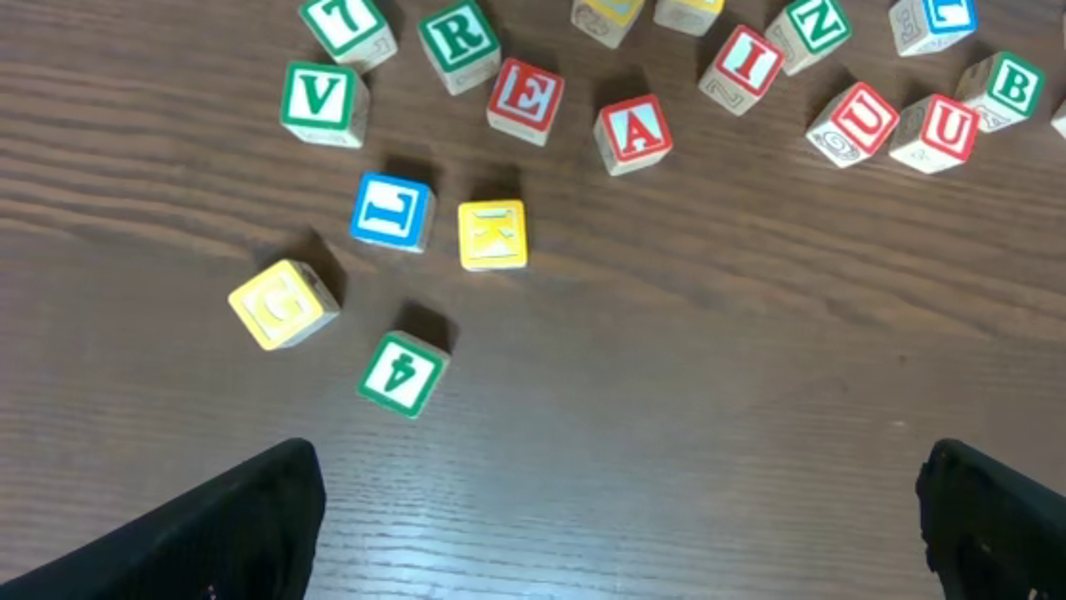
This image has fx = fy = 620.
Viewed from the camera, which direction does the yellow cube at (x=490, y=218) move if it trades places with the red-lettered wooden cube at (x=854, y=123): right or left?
Right
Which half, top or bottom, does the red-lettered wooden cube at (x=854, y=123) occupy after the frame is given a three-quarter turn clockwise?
Top
